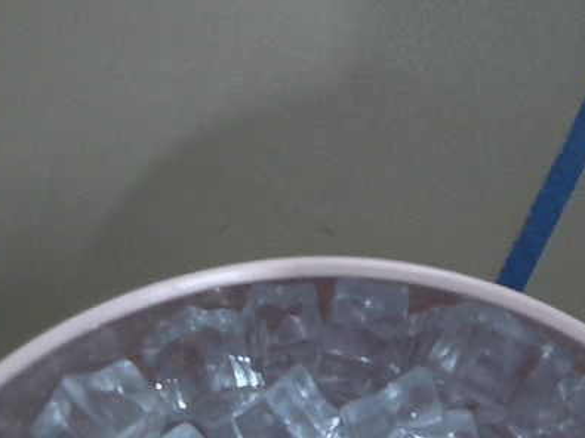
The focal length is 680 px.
Query: Which is closer to the camera if you compare the spot at pixel x=228, y=317 and the spot at pixel x=507, y=96?
Result: spot at pixel x=228, y=317
Query: Range to the spot at pixel x=277, y=37, in cm? No need to be exact. Leave out the unit.
Result: 22
Query: Work out which of the spot at pixel x=536, y=166 and the spot at pixel x=59, y=423 is closer to the camera.
Result: spot at pixel x=59, y=423
Query: What's the depth of the spot at pixel x=108, y=36 in this frame, in cm? No need to be exact. Leave out the unit.
Result: 22
Query: I'd like the distance from the camera to the spot at pixel x=363, y=299. Use cm. No need to be exact. Leave out the unit.
Result: 18
Query: Not the pixel distance, the real one: how far is the spot at pixel x=507, y=96 from the spot at pixel x=363, y=299, in cm? No need to be exact. Leave out the unit.
Result: 9
Query: Between the spot at pixel x=228, y=317 and the spot at pixel x=59, y=423, how far is it, in cm? No need to be exact. Leave out the unit.
Result: 5
